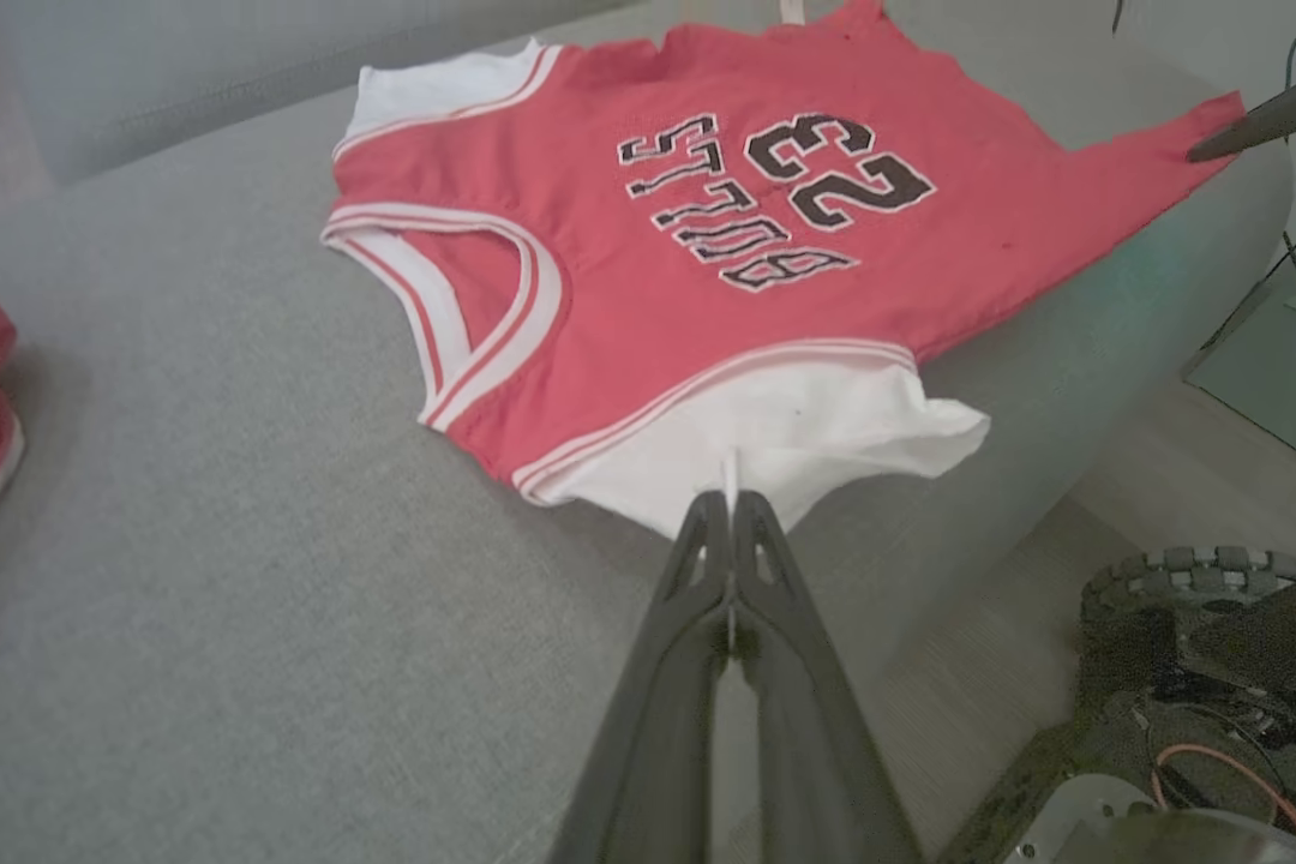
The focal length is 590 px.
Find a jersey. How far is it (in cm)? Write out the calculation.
Pixel: (688, 229)
Opposite edges: (408, 316), (1154, 218)
Size in the image = sqrt((1154 - 408)**2 + (316 - 218)**2) = 752 px
Real size ~ 36.0 cm
Distance = focal length * real size / size in the image = 590 * 36.0 / 752 = 28.2 cm
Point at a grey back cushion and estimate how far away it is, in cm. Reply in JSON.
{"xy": [138, 70], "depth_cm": 44.5}
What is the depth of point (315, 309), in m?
0.262
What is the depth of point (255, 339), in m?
0.251
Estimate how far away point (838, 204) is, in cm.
32.4
